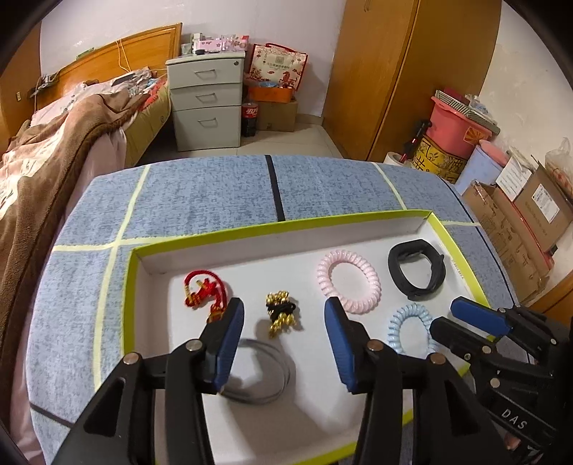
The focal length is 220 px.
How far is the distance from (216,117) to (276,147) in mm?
409

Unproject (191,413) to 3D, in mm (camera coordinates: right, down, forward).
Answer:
(-26, 47, 44)

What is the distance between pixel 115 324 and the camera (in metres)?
0.12

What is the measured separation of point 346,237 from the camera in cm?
18.5

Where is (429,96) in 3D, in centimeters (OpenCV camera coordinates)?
(65.4, -67.4, 64.7)

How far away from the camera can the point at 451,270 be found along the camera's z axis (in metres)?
0.18

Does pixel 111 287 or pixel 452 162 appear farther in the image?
pixel 452 162

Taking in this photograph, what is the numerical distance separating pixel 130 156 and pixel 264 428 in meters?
0.89

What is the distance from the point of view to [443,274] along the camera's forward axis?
16.5 cm

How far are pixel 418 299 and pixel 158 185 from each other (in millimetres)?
286

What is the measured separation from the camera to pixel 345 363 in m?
0.07

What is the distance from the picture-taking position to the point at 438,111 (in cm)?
65.1

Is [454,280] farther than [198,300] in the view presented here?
Yes

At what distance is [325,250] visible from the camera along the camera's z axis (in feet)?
0.60

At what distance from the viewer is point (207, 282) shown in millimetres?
144

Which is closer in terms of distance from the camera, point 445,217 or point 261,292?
point 261,292

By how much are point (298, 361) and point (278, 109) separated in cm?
147.6

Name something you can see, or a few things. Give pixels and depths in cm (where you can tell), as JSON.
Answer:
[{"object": "white tray", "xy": [423, 224], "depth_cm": 20.7}, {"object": "gold-and-black bracelet", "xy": [280, 312]}]
